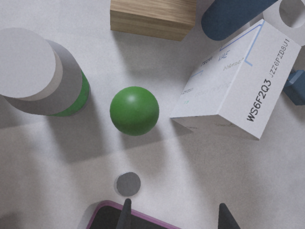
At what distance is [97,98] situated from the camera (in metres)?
0.18

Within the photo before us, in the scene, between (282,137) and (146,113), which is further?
(282,137)

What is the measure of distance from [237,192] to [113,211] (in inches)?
4.75

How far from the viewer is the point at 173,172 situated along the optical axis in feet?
0.62

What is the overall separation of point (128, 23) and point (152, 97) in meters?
0.07

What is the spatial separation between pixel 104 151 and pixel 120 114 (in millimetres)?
49

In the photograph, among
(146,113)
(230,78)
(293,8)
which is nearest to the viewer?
(230,78)

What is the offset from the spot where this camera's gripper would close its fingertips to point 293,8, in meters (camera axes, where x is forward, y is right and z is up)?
(0.112, 0.136, 0.164)

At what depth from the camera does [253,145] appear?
205 millimetres

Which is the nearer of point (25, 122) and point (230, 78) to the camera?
point (230, 78)

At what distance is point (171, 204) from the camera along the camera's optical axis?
186 mm

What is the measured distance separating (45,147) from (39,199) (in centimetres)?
4.2

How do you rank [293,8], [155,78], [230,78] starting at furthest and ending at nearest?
[293,8] > [155,78] > [230,78]

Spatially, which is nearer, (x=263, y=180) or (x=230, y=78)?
(x=230, y=78)

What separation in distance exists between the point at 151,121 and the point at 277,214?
0.17 m

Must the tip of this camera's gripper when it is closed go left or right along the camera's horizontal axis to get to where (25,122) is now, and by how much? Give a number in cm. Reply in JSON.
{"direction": "left", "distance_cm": 11.5}

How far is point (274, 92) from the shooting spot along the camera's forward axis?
11.0cm

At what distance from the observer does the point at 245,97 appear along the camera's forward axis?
0.11 meters

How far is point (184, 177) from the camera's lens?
0.622 feet

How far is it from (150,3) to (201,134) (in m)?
0.12

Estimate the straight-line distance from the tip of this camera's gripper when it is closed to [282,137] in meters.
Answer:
0.17

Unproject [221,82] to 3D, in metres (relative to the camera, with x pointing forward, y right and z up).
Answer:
(0.118, 0.040, 0.019)

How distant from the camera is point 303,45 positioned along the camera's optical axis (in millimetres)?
198

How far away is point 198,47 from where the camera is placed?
7.75 inches

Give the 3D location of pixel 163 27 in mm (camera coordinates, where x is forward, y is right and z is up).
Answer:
(168, 9, 72)

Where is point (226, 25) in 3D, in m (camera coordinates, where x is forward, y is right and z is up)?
(0.172, 0.064, 0.075)
